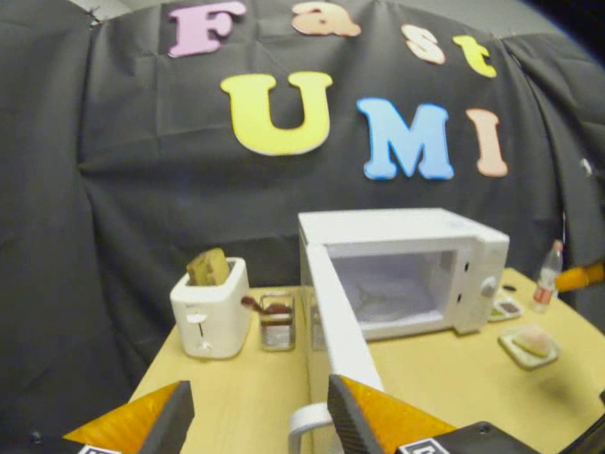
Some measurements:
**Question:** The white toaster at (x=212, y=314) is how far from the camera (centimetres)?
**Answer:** Around 47.0 cm.

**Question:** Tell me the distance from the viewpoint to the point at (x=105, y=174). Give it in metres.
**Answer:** Around 0.736 m.

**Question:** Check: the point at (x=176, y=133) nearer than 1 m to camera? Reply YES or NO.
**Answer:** YES.

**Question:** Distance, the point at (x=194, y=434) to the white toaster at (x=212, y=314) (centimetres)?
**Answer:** Around 24.8 cm.

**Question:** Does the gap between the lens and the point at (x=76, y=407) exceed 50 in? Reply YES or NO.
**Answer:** NO.

